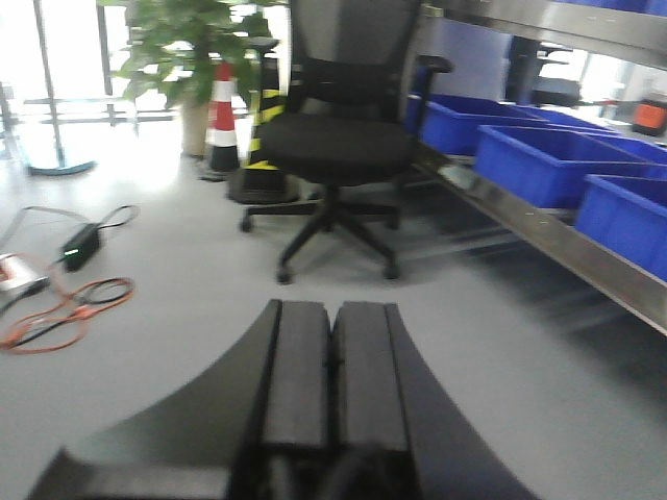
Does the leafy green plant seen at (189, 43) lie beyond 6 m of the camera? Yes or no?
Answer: no
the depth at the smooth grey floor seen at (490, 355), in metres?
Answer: The photo places the smooth grey floor seen at (490, 355) at a depth of 1.46 m.
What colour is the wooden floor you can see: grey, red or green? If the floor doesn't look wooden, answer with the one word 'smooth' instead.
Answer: Smooth
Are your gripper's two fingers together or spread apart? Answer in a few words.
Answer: Together, closed
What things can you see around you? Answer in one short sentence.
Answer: I can see an office chair, a traffic cone, a leafy plant, blue bins, some cables and a grey floor.
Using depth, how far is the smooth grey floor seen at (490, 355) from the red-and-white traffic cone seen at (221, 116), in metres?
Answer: The direct distance between the smooth grey floor seen at (490, 355) and the red-and-white traffic cone seen at (221, 116) works out to 1.53 m.
